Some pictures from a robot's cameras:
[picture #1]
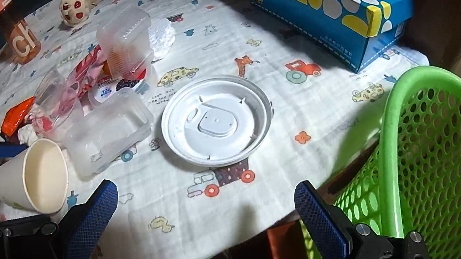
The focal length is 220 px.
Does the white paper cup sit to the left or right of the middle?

left

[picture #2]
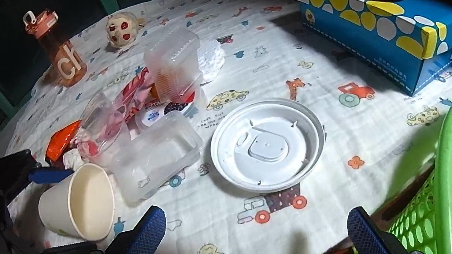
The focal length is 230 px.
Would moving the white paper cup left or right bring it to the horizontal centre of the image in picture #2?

right

